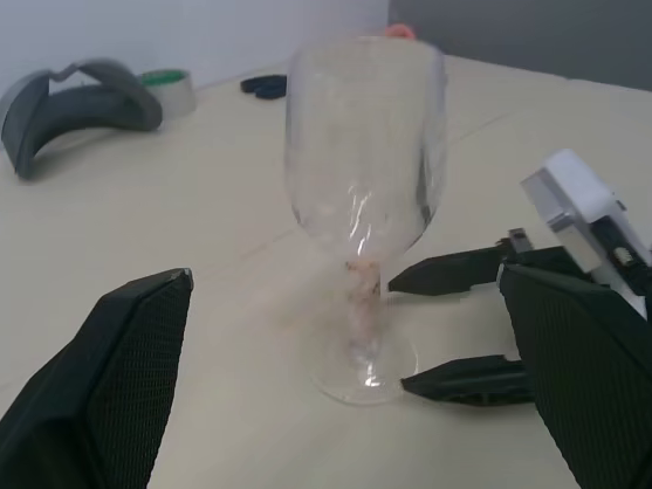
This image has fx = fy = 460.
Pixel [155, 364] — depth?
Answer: 7.7cm
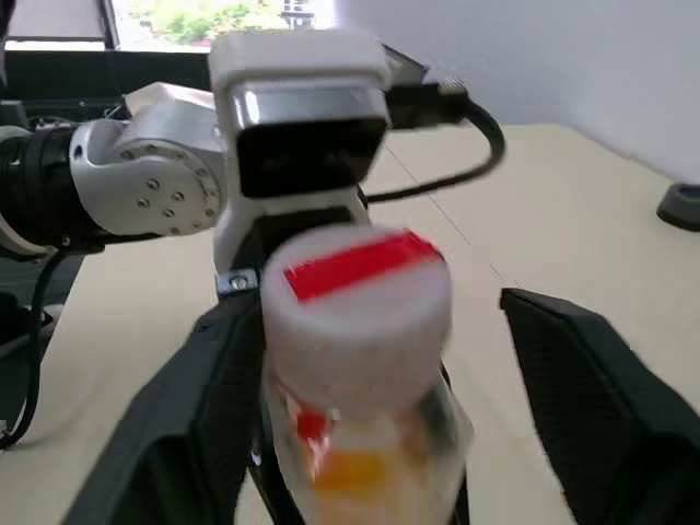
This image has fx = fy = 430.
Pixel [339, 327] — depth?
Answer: 8.3cm
